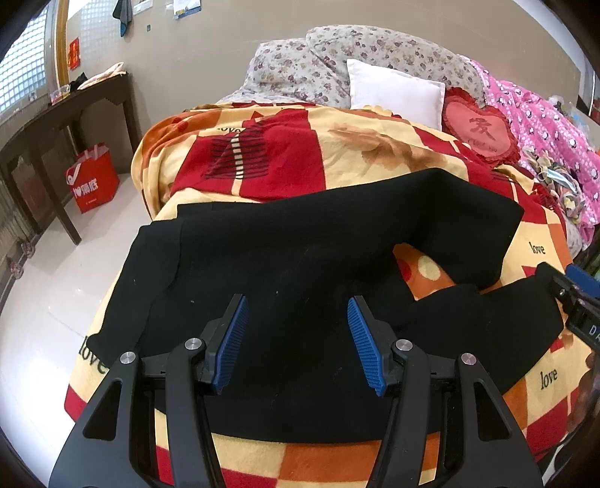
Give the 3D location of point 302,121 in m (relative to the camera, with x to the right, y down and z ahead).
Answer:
(0.011, -0.227, 0.380)

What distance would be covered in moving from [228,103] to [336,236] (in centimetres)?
63.0

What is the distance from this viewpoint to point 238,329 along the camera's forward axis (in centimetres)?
9.8

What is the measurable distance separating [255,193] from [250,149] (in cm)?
8.2

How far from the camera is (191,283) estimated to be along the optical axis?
190 mm

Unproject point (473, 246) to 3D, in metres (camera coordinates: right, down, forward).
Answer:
(0.189, 0.001, 0.196)

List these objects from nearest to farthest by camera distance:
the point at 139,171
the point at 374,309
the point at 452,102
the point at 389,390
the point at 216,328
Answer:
the point at 389,390 → the point at 216,328 → the point at 374,309 → the point at 139,171 → the point at 452,102

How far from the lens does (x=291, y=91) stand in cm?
77.4

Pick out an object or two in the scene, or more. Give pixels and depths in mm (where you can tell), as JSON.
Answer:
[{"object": "white pillow", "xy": [394, 94], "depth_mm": 640}, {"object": "red heart cushion", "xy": [480, 127]}, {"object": "pink quilt", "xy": [543, 124]}, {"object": "dark wooden table", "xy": [75, 101]}, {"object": "red-and-yellow blanket", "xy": [284, 157], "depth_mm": 324}, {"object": "white floor", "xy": [56, 292]}]

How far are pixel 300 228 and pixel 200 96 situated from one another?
4.475ft

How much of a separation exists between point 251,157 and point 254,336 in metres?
0.27

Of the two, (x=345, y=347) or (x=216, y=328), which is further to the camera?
(x=345, y=347)

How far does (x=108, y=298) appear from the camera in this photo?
18.9 centimetres

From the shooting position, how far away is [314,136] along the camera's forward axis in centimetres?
31.7

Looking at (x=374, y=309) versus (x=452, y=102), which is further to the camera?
(x=452, y=102)

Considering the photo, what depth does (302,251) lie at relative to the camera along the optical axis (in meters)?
0.20

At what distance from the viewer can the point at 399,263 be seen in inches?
9.31

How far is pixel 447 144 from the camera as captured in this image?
44.6cm
